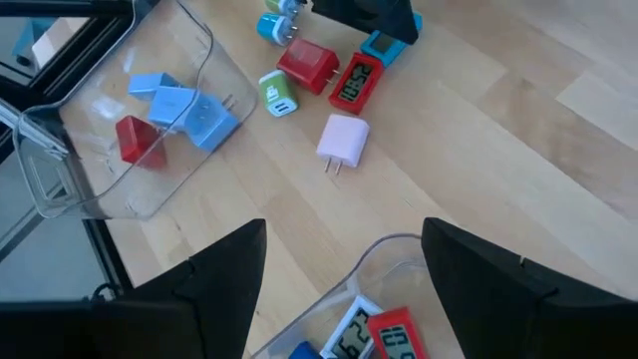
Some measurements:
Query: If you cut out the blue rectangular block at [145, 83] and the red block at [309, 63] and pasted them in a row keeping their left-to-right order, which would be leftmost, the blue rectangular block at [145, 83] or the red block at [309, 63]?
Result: the blue rectangular block
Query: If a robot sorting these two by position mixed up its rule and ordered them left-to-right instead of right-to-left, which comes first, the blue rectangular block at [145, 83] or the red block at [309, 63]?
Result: the blue rectangular block
